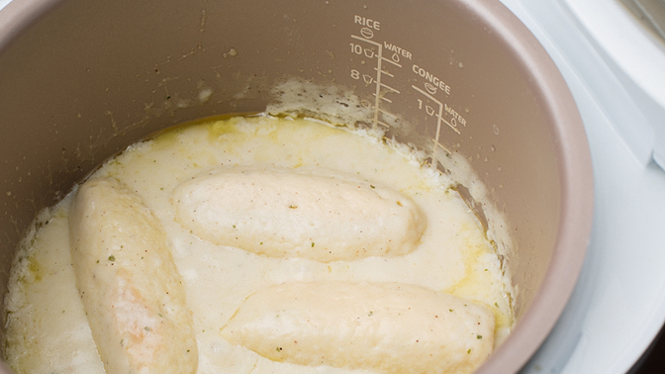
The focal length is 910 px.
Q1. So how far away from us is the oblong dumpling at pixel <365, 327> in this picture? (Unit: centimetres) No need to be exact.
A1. 38

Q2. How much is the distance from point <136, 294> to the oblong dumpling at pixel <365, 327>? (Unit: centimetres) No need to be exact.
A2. 10

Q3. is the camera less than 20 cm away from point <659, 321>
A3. No.

